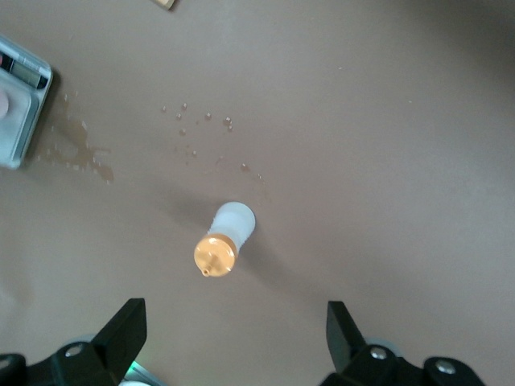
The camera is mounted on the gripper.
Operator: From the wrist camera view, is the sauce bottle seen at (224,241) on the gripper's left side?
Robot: Yep.
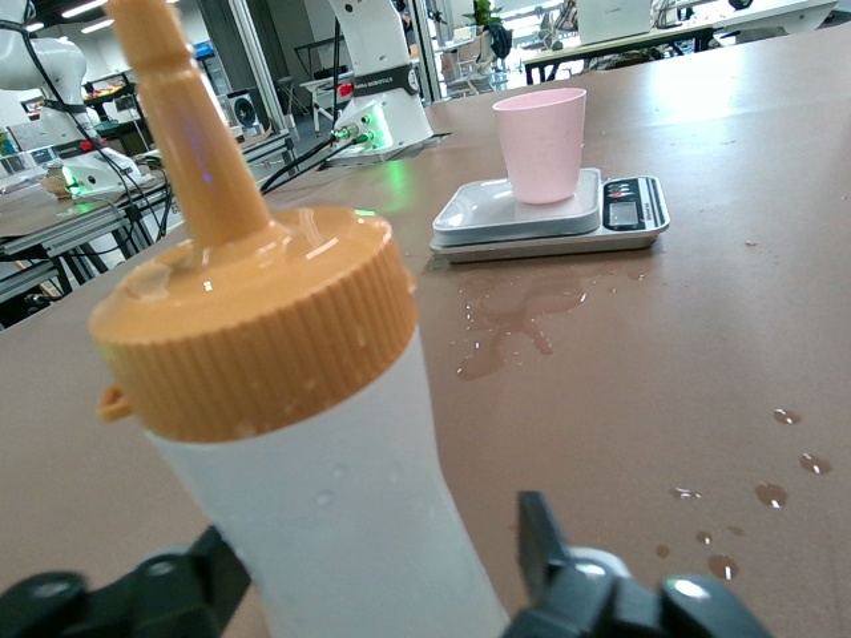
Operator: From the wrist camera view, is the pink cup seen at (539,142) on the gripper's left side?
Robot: Nope.
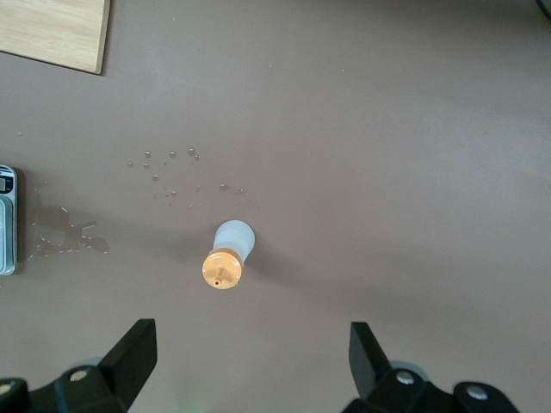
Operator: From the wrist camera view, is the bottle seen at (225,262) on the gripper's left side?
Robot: Yep.
